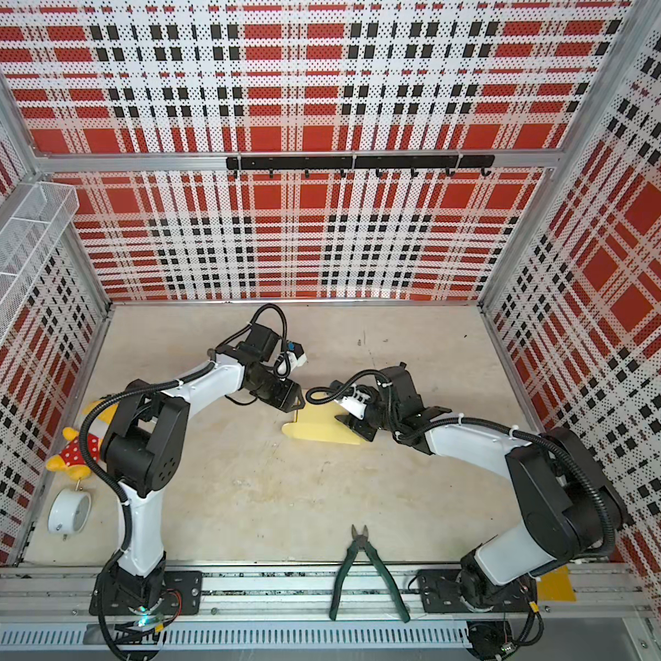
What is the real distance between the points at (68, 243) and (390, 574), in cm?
107.3
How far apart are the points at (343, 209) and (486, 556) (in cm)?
80.8
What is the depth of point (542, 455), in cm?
50.5
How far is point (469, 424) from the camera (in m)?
0.594
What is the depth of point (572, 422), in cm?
91.9
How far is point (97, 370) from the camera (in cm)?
109.1
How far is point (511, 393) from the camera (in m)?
1.039
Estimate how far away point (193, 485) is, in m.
0.888
